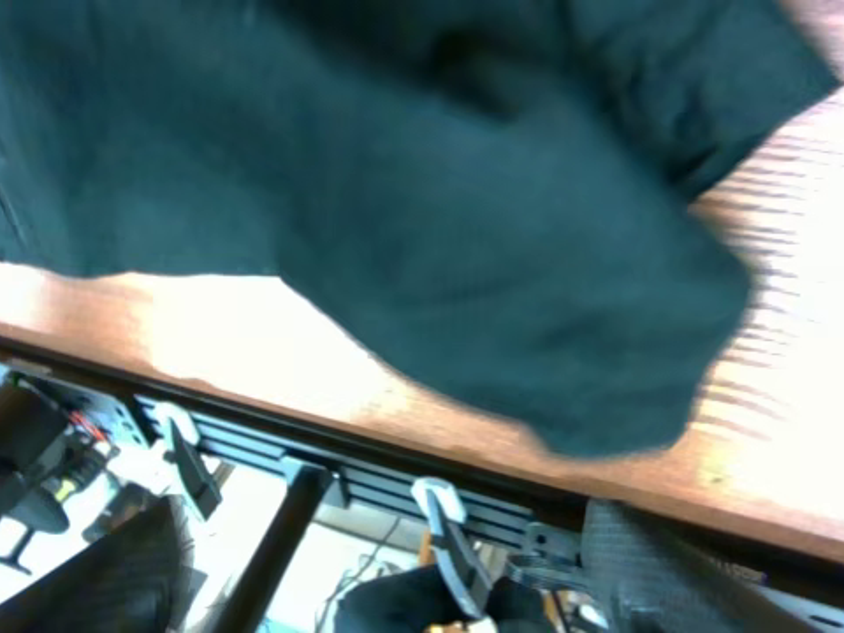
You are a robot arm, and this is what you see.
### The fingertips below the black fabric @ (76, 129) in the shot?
Yes

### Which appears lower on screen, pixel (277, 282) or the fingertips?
The fingertips

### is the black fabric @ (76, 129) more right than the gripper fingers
No

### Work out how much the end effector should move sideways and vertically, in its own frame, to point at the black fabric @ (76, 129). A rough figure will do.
15 centimeters left and 4 centimeters up

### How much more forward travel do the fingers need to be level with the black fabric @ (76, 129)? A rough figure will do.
20 centimeters

